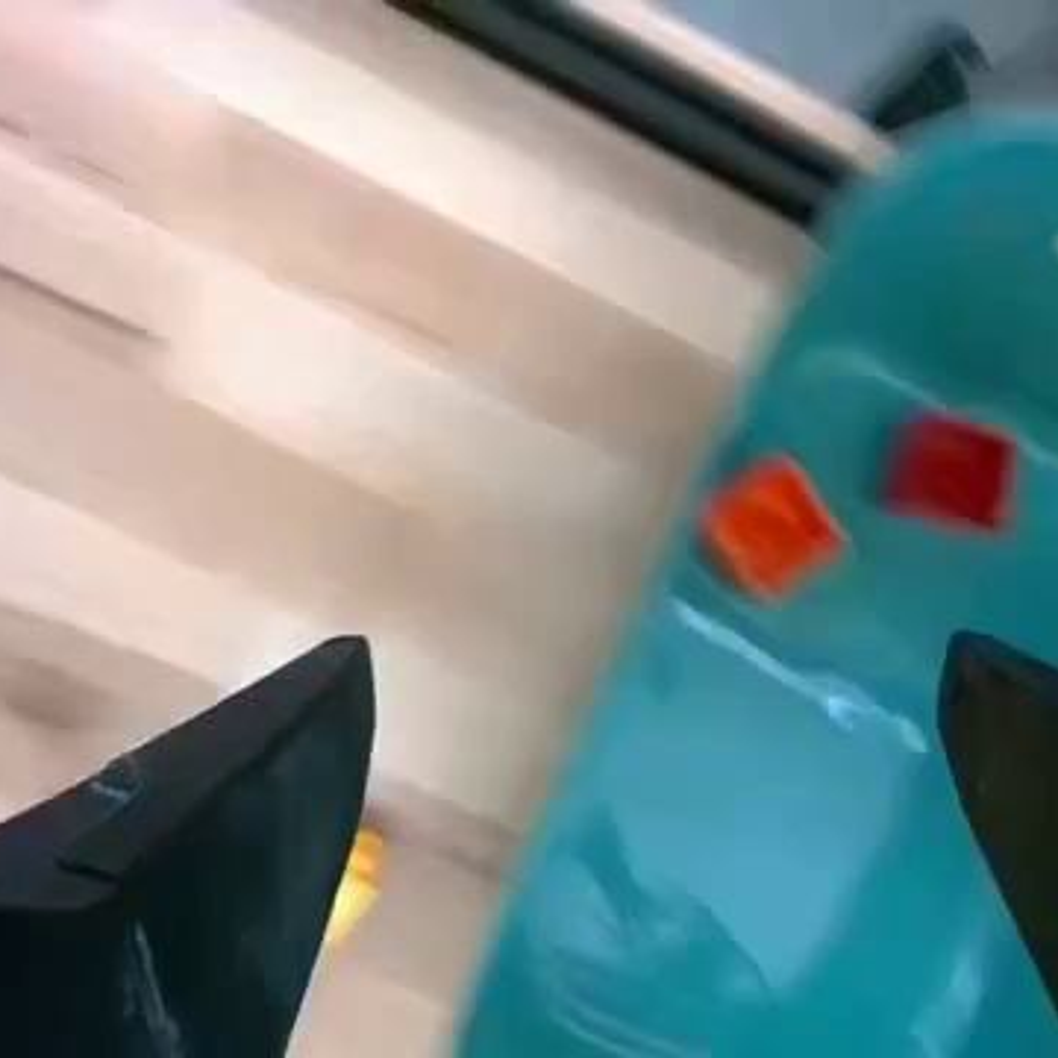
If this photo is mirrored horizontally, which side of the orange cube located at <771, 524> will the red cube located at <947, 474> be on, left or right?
Left.
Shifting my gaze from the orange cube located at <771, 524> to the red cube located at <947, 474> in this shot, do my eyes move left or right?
Right.
